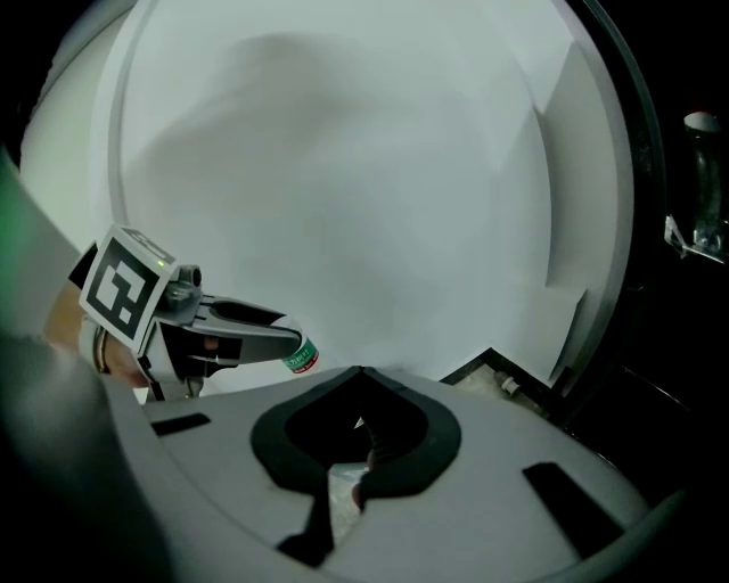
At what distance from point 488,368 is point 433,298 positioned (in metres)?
0.47

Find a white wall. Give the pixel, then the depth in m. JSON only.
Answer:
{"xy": [341, 171], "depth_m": 0.274}

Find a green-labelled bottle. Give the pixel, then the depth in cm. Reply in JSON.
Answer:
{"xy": [300, 358], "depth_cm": 16.8}

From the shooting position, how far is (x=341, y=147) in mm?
261

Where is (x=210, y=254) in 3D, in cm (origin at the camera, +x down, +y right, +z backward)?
(-5.7, -27.8, -24.5)

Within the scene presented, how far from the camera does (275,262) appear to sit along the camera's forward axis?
285 millimetres

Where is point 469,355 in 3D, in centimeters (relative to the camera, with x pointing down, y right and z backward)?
(24.8, 37.3, -53.1)

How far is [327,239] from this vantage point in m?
0.30

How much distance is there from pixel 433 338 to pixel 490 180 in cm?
46.9

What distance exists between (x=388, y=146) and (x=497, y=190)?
342mm

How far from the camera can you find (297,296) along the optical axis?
0.31 metres

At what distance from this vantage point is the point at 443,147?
0.31 metres

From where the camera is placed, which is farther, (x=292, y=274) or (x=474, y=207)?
(x=474, y=207)

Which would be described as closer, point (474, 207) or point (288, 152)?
point (288, 152)

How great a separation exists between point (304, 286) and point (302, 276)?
0.02 meters

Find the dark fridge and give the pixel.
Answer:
[671, 341]

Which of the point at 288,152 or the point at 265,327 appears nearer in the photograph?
the point at 265,327

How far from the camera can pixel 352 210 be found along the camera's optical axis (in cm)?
30.0

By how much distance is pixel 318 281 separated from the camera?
1.044 ft

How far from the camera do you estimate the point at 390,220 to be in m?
0.33

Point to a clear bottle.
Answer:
[705,188]
